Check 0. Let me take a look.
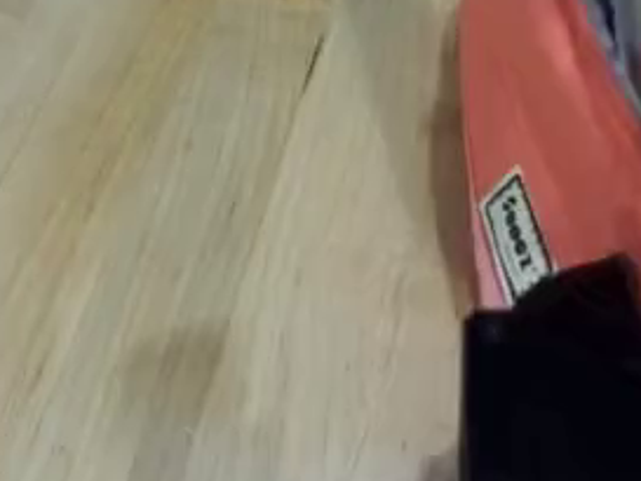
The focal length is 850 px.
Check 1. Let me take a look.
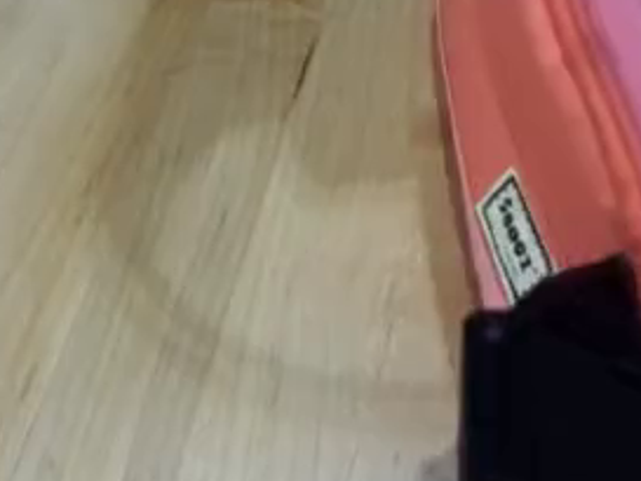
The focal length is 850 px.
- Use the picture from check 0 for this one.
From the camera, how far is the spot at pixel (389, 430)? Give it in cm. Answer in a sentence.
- It's about 25.1 cm away.
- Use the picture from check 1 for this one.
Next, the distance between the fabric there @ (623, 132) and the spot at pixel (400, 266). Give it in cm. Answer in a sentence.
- The distance is about 10.4 cm.
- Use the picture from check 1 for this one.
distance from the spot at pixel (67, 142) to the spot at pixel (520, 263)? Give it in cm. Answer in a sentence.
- My estimate is 17.6 cm.
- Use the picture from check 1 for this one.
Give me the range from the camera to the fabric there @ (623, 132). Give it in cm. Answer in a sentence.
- The depth is 19.3 cm.
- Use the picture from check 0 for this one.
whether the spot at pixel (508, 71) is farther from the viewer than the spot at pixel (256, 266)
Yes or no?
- No.
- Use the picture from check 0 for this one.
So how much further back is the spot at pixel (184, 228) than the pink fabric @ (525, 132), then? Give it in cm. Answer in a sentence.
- I'd say 8.1 cm.
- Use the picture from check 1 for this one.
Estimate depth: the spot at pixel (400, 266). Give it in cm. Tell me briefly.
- Somewhere near 28.0 cm.
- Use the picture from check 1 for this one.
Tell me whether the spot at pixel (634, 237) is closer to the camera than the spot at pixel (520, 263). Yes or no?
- Yes.
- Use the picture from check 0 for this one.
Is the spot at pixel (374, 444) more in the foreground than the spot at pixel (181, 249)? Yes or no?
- Yes.
